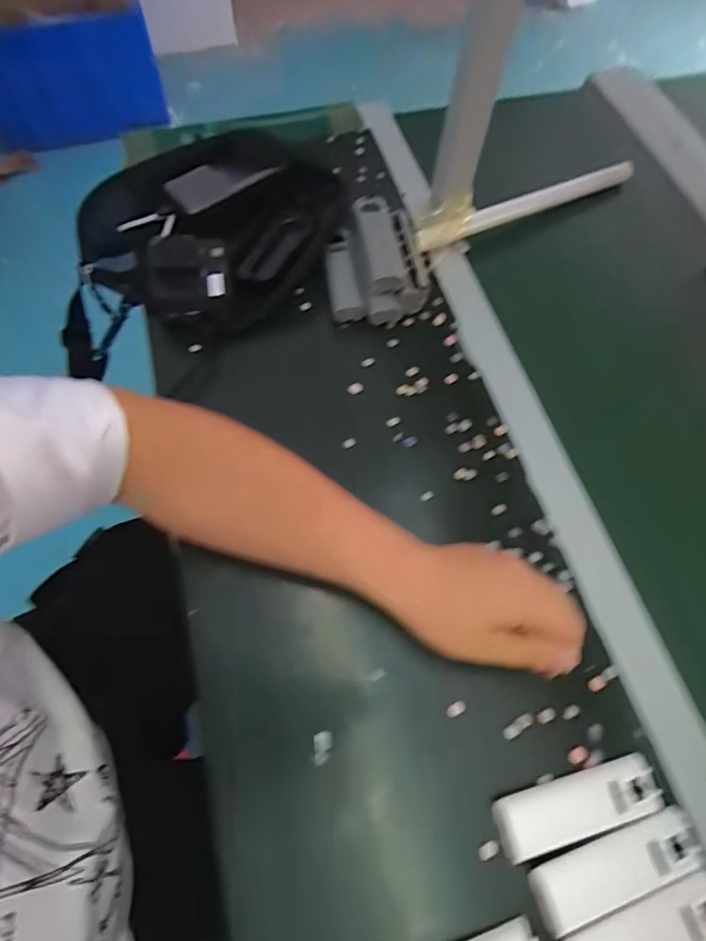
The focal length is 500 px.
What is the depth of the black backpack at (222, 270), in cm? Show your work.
Edges: (69, 303), (345, 209)
Physical span ≈ 30.3 cm
Span in the image = √((345 - 69)² + (303 - 209)²) = 292 px
Depth = focal length × physical span / span in the image = 500 × 30.3 / 292 = 51.9 cm
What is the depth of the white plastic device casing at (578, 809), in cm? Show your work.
Edges: (499, 835), (653, 778)
Physical span ≈ 10.6 cm
Span in the image = √((653 - 499)² + (835 - 778)²) = 164 px
Depth = focal length × physical span / span in the image = 500 × 10.6 / 164 = 32.3 cm
